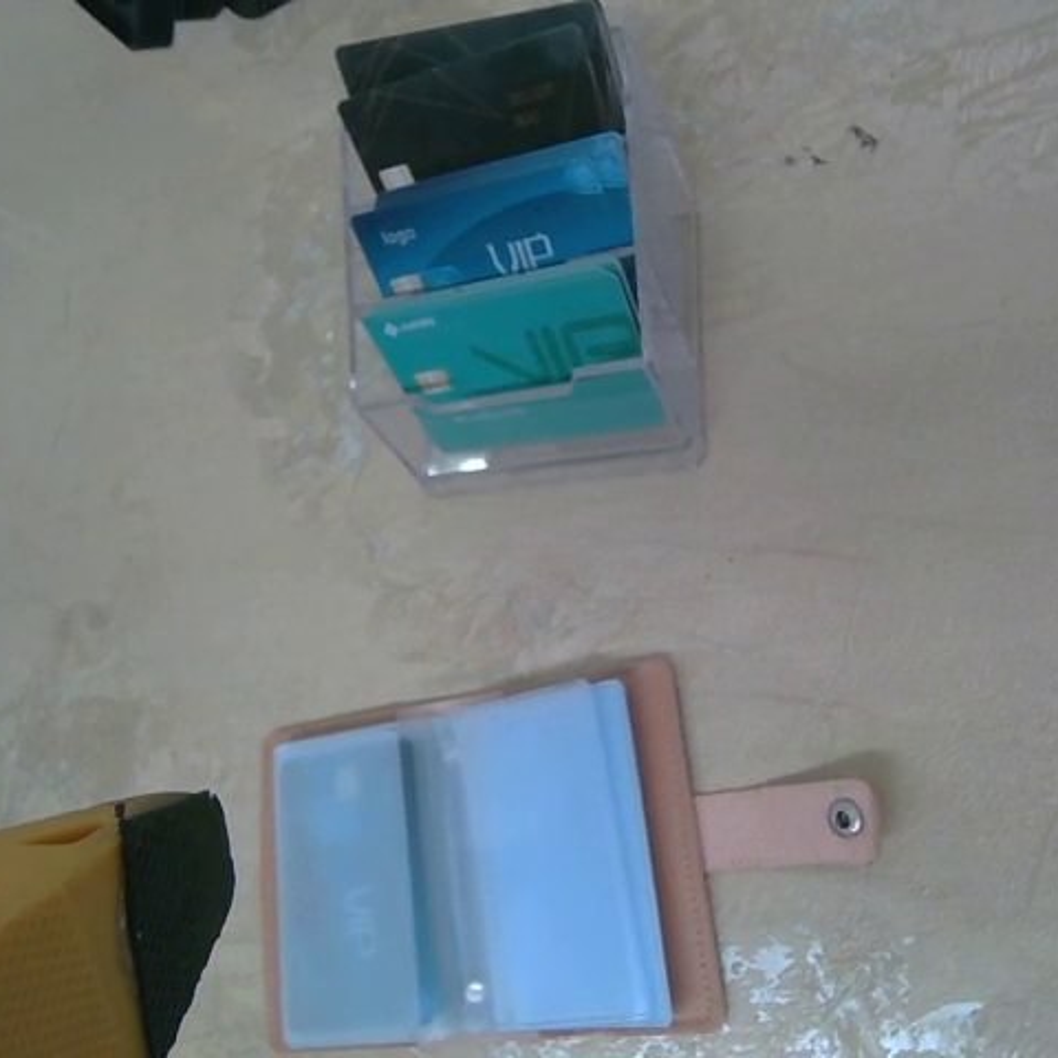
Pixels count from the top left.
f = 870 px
With the gripper camera view in mind, would the blue credit card @ (x=543, y=208) be wider than 1.4 centimeters? Answer: Yes
To head to the blue credit card @ (x=543, y=208), should the wallet @ (x=490, y=860) move down or up in the image? Answer: Up
